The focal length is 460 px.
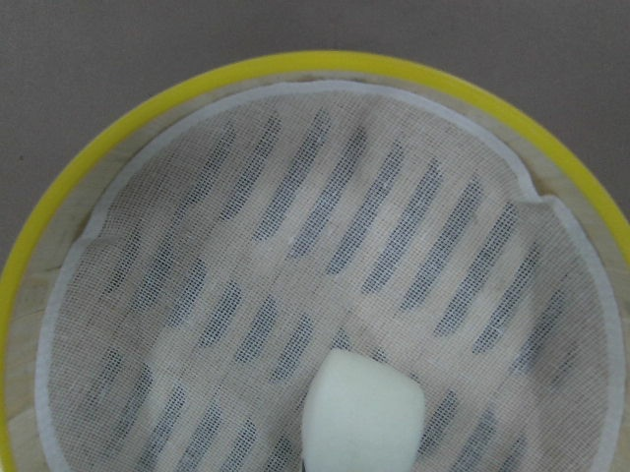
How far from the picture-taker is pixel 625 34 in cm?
18.4

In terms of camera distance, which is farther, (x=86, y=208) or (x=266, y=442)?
(x=266, y=442)

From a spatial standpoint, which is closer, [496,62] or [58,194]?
[58,194]

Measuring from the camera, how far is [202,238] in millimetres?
180

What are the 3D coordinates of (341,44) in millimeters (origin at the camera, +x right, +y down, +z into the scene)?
(11, -82, 194)

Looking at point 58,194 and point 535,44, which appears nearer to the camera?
point 58,194

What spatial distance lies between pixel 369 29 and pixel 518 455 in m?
0.18

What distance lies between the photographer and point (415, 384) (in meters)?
0.15

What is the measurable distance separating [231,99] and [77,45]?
103 millimetres

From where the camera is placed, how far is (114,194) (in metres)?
0.17

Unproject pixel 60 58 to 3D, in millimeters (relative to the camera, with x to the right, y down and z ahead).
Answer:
(-114, -81, 205)

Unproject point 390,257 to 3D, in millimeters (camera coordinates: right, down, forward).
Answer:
(29, 7, 176)

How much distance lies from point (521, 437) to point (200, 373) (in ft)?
0.41

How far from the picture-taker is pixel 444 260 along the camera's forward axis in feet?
0.57

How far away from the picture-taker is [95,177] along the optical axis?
0.496 feet

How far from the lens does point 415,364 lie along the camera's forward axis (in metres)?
0.18

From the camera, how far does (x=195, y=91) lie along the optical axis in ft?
0.46

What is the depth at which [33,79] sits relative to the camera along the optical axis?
0.21m

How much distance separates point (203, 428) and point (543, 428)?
5.18 inches

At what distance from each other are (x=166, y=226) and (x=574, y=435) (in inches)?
6.74

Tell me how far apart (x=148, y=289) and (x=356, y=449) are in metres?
0.10
